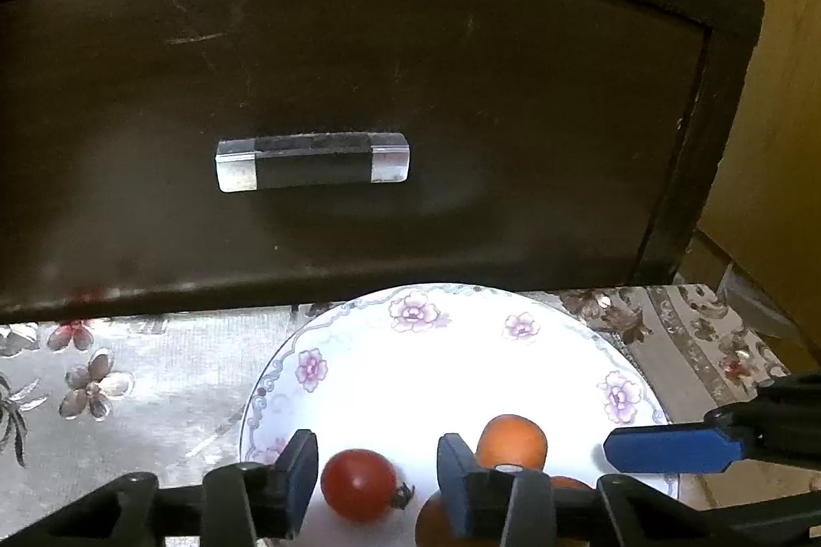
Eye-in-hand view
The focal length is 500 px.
If motion from the orange near (511, 440)'s position to the metal handle's position continued one more equal step, would it end up to the right or left of the metal handle?
1) right
2) left
Answer: 2)
Looking from the camera, should the label 'the orange near (511, 440) is on the left of the metal handle' be rejected?
1) yes
2) no
Answer: 1)
